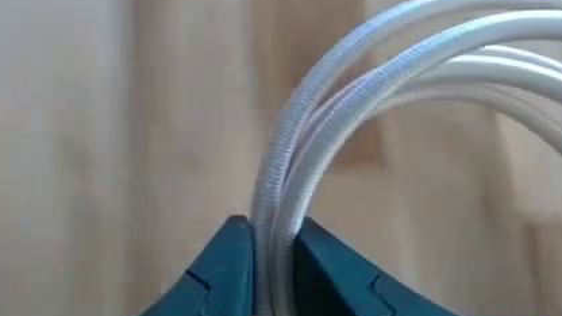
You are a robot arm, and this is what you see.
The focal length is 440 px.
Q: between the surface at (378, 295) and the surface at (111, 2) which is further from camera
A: The surface at (111, 2).
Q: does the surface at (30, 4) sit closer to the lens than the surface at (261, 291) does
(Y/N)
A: N.
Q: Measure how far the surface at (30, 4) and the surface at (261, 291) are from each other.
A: 131 mm.
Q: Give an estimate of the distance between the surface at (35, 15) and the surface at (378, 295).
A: 148 mm.
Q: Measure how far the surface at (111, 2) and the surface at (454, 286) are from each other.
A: 155 mm.
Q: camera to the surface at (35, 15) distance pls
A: 147 mm.
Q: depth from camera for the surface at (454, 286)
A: 152 mm.
